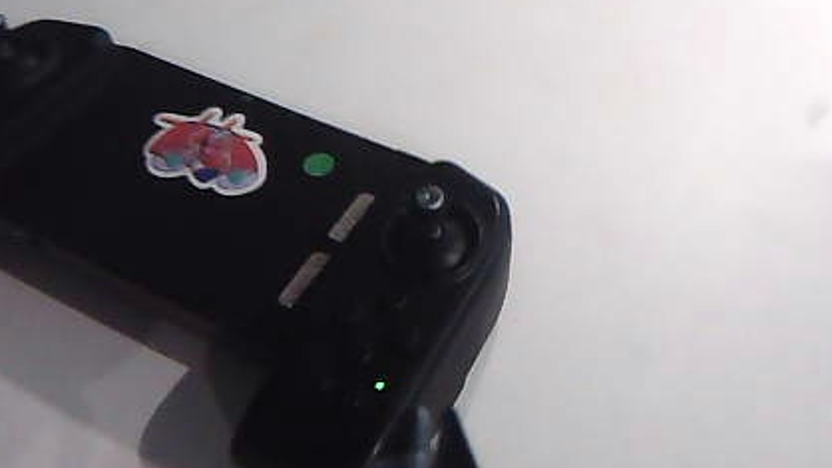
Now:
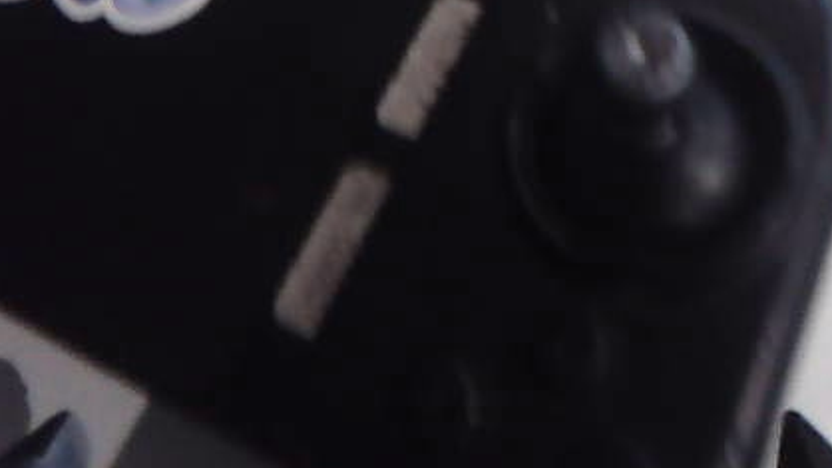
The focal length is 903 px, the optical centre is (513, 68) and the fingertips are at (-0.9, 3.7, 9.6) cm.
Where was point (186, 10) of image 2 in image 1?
[250, 189]
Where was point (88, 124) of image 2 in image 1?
[201, 228]
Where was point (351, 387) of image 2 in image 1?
[310, 316]
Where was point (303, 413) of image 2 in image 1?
[289, 325]
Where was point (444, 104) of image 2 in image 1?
[355, 230]
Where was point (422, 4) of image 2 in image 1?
[353, 197]
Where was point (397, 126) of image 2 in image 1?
[336, 238]
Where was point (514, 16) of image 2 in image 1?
[390, 196]
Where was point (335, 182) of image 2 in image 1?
[307, 257]
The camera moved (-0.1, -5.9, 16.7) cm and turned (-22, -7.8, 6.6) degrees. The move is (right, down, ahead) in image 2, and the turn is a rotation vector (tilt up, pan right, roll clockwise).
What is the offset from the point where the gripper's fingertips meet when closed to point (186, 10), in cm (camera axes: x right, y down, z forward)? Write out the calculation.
In image 1: (250, 189)
Lens distortion: small
With the camera's turn undone = (250, 189) rotated by (22, 7.8, -6.6) degrees = (372, -139)
Disparity in x = 372 - 186 = 186 px
Pixels from centre = 372 - 513 = -141 px
Depth = (focal length · move right - pixels from centre · move ahead) / disparity = (903 · (-0.1) - (-141) · 16.7) / 186 = (-90.3 - (-2354.7)) / 186 = 2264.4 / 186 = 12.2 cm
Right of the camera = (x - centre x) · depth / focal length = (186 - 513) · 12.2 / 903 = -4.4 cm
Down from the camera = (y - centre y) · depth / focal length = (10 - 68) · 12.2 / 903 = -0.8 cm
From the fingertips = (right, down, depth) - fingertips = (-4.4, -0.8, 12.2) - (-0.9, 3.7, 9.6) = (-3.5, -4.5, 2.6) cm
Would the fingertips close on that exact spot? no
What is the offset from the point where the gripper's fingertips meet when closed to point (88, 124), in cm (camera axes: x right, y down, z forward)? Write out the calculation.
In image 1: (201, 228)
Lens distortion: small
With the camera's turn undone = (201, 228) rotated by (22, 7.8, -6.6) degrees = (334, -95)
Disparity in x = 334 - 88 = 246 px
Pixels from centre = 334 - 513 = -179 px
Depth = (focal length · move right - pixels from centre · move ahead) / disparity = (903 · (-0.1) - (-179) · 16.7) / 246 = (-90.3 - (-2989.3)) / 246 = 2899 / 246 = 11.8 cm
Right of the camera = (x - centre x) · depth / focal length = (88 - 513) · 11.8 / 903 = -5.6 cm
Down from the camera = (y - centre y) · depth / focal length = (124 - 68) · 11.8 / 903 = 0.7 cm
From the fingertips = (right, down, depth) - fingertips = (-5.6, 0.7, 11.8) - (-0.9, 3.7, 9.6) = (-4.7, -3.0, 2.2) cm
Would the fingertips close on that exact spot? no
